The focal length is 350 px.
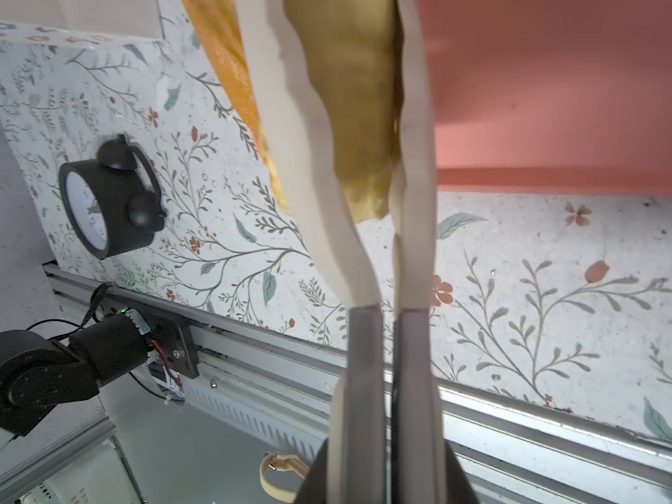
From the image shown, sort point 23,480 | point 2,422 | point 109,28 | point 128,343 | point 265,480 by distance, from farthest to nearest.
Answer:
1. point 23,480
2. point 128,343
3. point 2,422
4. point 265,480
5. point 109,28

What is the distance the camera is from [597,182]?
12.4cm

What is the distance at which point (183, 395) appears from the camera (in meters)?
0.471

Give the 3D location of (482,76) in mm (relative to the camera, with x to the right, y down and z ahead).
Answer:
(64, -71, 146)

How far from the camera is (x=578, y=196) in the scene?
13.8 centimetres

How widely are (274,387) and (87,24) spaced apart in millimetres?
279

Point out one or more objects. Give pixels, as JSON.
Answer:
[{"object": "pale pastry", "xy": [355, 87]}]

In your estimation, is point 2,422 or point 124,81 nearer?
point 124,81

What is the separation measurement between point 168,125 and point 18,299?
0.518m

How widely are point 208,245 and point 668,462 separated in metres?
0.340

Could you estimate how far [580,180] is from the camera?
0.129 meters

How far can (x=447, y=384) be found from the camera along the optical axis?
0.213 meters

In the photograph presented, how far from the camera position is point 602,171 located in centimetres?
12.6

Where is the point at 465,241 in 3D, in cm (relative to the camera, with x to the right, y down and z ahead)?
(6.8, -0.5, 17.7)

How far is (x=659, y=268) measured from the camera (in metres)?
0.126

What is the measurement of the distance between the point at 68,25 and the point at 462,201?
0.797 ft

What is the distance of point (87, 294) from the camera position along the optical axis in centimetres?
57.5

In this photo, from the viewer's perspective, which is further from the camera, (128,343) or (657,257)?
(128,343)
